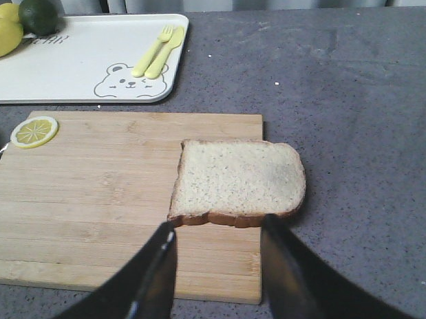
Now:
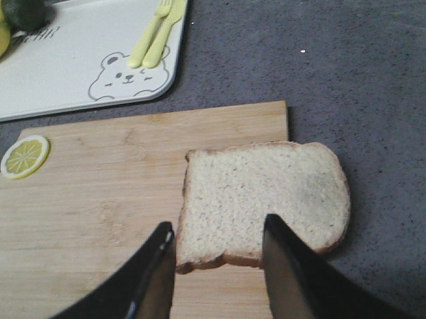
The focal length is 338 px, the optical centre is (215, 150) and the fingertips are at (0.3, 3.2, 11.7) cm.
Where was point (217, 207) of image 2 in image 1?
[205, 180]
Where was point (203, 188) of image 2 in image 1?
[195, 166]
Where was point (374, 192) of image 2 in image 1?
[323, 186]
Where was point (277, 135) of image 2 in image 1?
[254, 137]
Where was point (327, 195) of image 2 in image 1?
[290, 179]
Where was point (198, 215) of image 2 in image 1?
[190, 184]
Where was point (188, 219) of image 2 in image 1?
[182, 186]
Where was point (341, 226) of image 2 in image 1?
[298, 199]
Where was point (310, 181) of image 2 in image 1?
[278, 169]
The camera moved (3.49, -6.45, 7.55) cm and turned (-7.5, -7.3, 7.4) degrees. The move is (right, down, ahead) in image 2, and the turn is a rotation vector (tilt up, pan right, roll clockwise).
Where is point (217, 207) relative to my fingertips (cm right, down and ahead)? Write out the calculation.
Same point in image 1: (205, 180)
Lens distortion: small
Without the rotation = (205, 180) rotated by (7.5, 7.3, -7.4) degrees = (249, 134)
Parallax in y = 134 - 207 = -73 px
Pixels from centre = 134 - 150 = -16 px
Depth = (focal length × move down - pixels from centre × move ahead) / parallax = (338 × (-6.45) - (-16) × 7.55) / (-73) = (-2180.1 - (-120.8)) / (-73) = -2059.3 / (-73) = 28.2 cm
Right of the camera = (x - centre x) × depth / focal length = (217 - 215) × 28.2 / 338 = 0.2 cm
Down from the camera = (y - centre y) × depth / focal length = (207 - 150) × 28.2 / 338 = 4.8 cm
Offset = (right, down, depth) - fingertips = (0.2, 4.8, 28.2) - (0.3, 3.2, 11.7) = (-0.1, 1.6, 16.5) cm
Would the fingertips close on that exact spot? no
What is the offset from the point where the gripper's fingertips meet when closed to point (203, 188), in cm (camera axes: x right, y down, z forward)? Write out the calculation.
Same point in image 1: (195, 166)
Lens distortion: small
Without the rotation = (195, 166) rotated by (7.5, 7.3, -7.4) degrees = (237, 121)
Parallax in y = 121 - 188 = -67 px
Pixels from centre = 121 - 150 = -29 px
Depth = (focal length × move down - pixels from centre × move ahead) / parallax = (338 × (-6.45) - (-29) × 7.55) / (-67) = (-2180.1 - (-218.95)) / (-67) = -1961.15 / (-67) = 29.3 cm
Right of the camera = (x - centre x) × depth / focal length = (203 - 215) × 29.3 / 338 = -1.0 cm
Down from the camera = (y - centre y) × depth / focal length = (188 - 150) × 29.3 / 338 = 3.3 cm
Offset = (right, down, depth) - fingertips = (-1.0, 3.3, 29.3) - (0.3, 3.2, 11.7) = (-1.3, 0.1, 17.6) cm
Would the fingertips close on that exact spot? no
